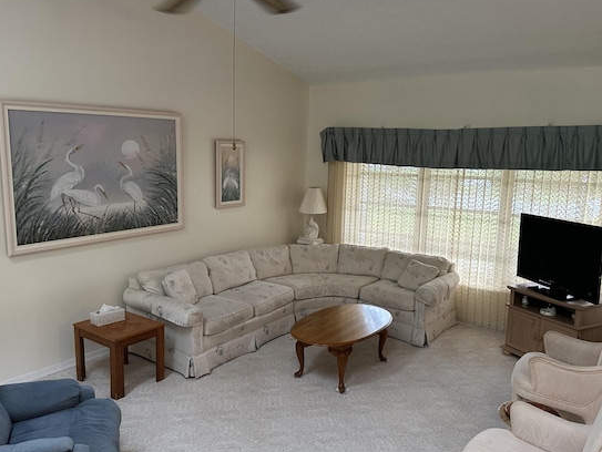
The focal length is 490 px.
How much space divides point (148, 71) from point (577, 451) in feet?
14.0

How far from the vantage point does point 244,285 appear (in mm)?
5166

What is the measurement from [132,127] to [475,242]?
3.64 m

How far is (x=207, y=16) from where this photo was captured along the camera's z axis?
4882mm

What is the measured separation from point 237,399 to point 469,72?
389 cm

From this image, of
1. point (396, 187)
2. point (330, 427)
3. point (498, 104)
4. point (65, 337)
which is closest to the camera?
point (330, 427)

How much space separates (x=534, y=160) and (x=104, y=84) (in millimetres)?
3985

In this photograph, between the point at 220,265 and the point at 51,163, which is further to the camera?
the point at 220,265

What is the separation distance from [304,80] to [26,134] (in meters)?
3.50

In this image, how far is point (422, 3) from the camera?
3822mm

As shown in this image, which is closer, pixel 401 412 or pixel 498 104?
pixel 401 412

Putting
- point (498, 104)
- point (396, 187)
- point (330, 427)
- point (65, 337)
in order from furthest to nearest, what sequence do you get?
1. point (396, 187)
2. point (498, 104)
3. point (65, 337)
4. point (330, 427)

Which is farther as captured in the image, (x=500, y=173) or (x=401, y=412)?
(x=500, y=173)

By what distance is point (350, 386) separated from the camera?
3.98 meters

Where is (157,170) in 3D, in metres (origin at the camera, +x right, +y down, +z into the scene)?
(-1.35, -0.53, 4.67)

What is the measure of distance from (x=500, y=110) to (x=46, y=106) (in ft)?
13.6

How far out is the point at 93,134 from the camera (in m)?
4.14

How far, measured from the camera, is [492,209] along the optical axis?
5106 mm

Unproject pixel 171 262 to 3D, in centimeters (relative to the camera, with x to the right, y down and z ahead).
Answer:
(-130, 36, 496)

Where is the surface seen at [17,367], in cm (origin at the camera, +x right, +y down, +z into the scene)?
(-223, 111, 389)

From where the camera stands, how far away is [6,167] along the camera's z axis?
11.9 feet

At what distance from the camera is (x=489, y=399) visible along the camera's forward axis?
3778 mm

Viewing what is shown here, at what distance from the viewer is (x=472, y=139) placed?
198 inches
